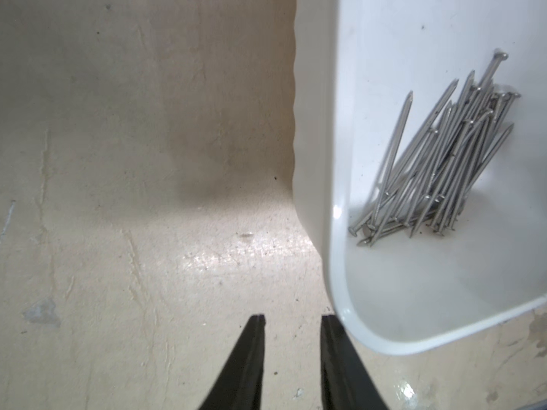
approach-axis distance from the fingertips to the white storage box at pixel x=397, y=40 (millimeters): 104
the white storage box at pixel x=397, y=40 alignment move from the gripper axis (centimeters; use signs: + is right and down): [5.7, -9.1]
